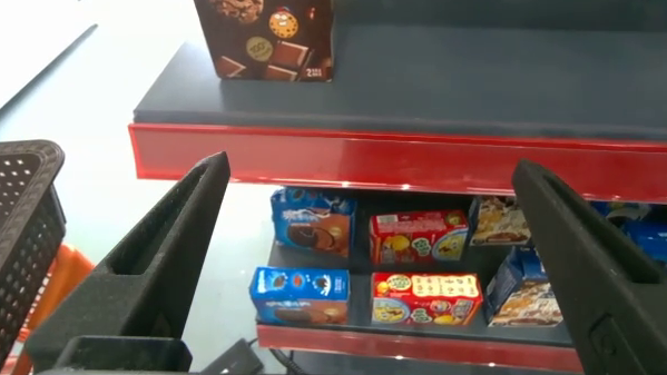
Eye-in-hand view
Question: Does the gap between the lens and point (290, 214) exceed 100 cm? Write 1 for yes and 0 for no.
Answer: 0

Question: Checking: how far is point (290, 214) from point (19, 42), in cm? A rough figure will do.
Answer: 199

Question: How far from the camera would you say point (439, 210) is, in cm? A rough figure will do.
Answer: 58

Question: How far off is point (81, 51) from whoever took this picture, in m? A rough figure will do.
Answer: 2.01

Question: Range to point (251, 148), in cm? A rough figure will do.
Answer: 25

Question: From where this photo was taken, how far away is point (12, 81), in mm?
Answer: 1745

